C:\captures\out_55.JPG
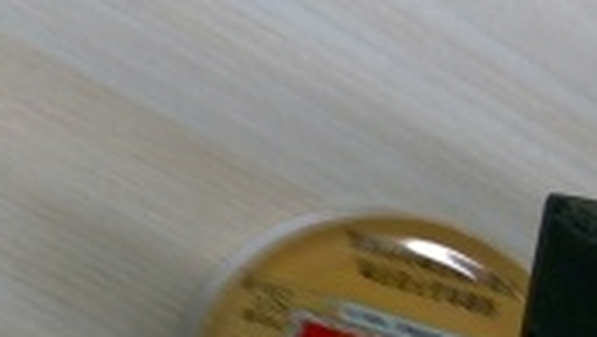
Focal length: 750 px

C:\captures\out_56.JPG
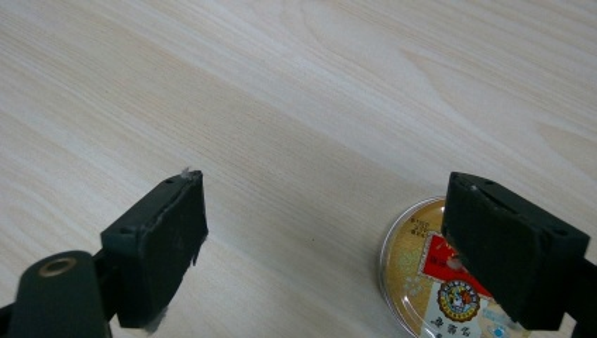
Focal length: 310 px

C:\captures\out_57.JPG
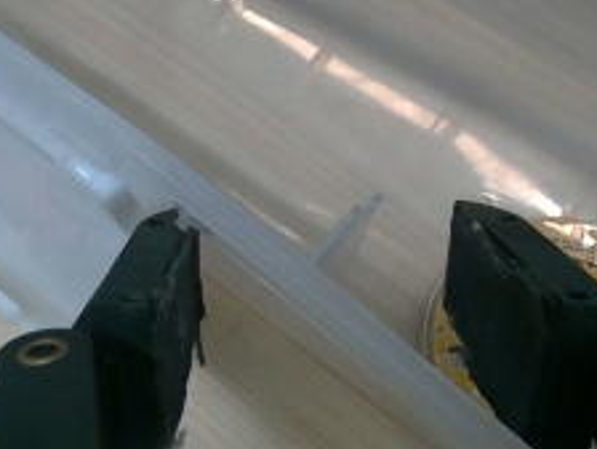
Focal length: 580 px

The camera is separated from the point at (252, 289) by 181 millimeters.
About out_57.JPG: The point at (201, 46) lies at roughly 207 millimeters from the camera.
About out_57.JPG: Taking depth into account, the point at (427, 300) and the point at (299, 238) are 44 millimeters apart.
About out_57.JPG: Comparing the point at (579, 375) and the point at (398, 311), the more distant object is the point at (398, 311).
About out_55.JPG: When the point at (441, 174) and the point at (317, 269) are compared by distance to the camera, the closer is the point at (317, 269).
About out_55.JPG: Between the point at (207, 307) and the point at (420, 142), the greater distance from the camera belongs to the point at (420, 142).
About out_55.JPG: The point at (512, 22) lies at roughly 168 millimeters from the camera.
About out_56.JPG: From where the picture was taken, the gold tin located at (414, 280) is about 136 millimeters away.
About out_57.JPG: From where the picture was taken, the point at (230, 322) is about 178 millimeters away.
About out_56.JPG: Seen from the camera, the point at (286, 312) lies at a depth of 157 millimeters.
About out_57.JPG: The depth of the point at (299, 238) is 186 millimeters.
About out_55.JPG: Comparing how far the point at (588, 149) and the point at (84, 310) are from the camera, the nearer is the point at (84, 310).
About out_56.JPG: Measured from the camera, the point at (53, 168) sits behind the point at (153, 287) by 109 millimeters.
